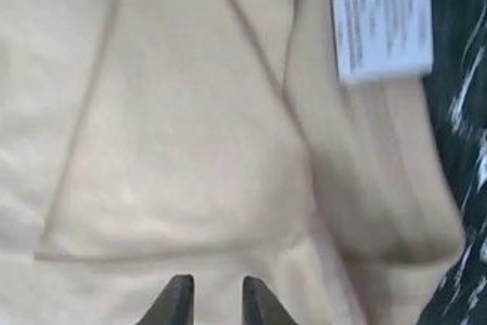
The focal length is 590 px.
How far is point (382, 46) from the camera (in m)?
0.19
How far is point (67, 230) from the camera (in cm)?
24.9
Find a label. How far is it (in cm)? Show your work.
Location: (382, 12)
Opposite edges: (333, 31), (431, 21)
Size in pixels = √((431 − 333)² + (31 − 21)²) = 99 px
Physical size ≈ 3.1 cm
Distance from the camera = focal length × physical size / size in pixels = 590 × 3.1 / 99 = 18.5 cm
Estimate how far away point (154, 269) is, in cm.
25.3
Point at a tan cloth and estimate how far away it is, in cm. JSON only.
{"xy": [40, 91], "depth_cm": 21.8}
